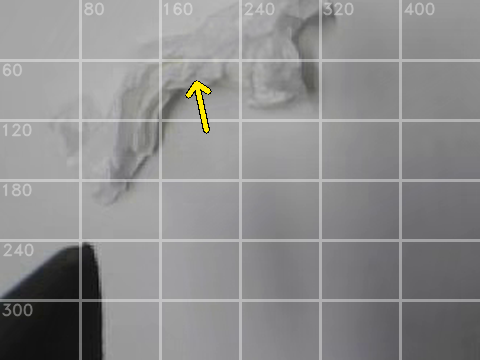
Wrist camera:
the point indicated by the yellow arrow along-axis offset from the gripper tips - 13.5 cm
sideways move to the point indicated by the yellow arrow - left: 3.1 cm
